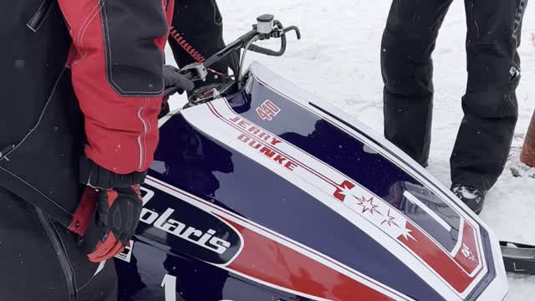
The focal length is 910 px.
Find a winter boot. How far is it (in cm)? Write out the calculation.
Pixel: (470, 196)
Edges: (452, 185), (482, 205)
Size in pixels = √((482 − 452)² + (205 − 185)²) = 36 px
Physical size ≈ 11.3 cm
Depth = focal length × physical size ÷ size in pixels = 910 × 11.3 ÷ 36 = 285.6 cm
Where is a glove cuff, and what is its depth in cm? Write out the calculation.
Pixel: (106, 176)
Edges: (80, 172), (144, 181)
Size in pixels = √((144 − 80)² + (181 − 172)²) = 65 px
Physical size ≈ 12.4 cm
Depth = focal length × physical size ÷ size in pixels = 910 × 12.4 ÷ 65 = 173.6 cm
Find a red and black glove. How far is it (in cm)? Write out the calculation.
Pixel: (108, 211)
Edges: (96, 262), (116, 174)
Size in pixels = √((116 − 96)² + (262 − 174)²) = 90 px
Physical size ≈ 17.7 cm
Depth = focal length × physical size ÷ size in pixels = 910 × 17.7 ÷ 90 = 179.0 cm
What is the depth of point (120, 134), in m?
1.697
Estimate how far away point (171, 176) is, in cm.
196.1
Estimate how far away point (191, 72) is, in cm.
218.1
